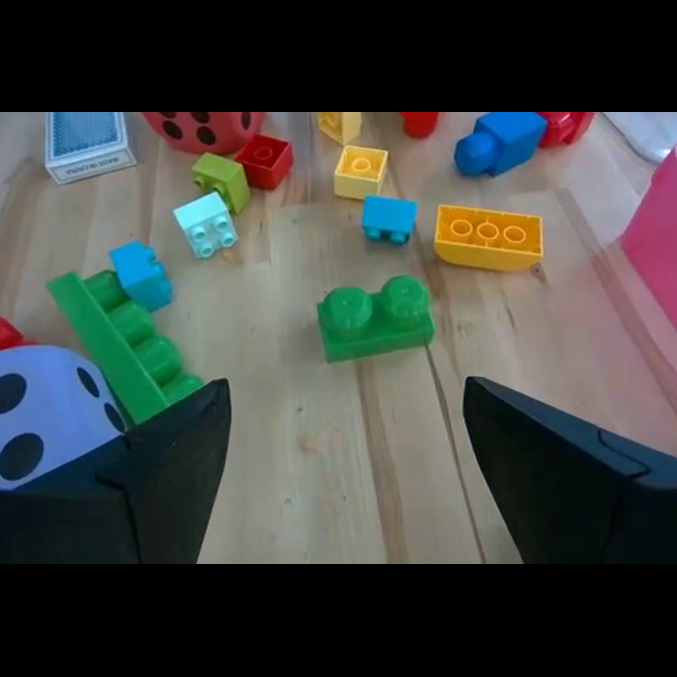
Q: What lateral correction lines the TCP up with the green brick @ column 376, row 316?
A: Laterally, the green brick @ column 376, row 316 lies away from the gripper tips by 2.1 centimeters right.
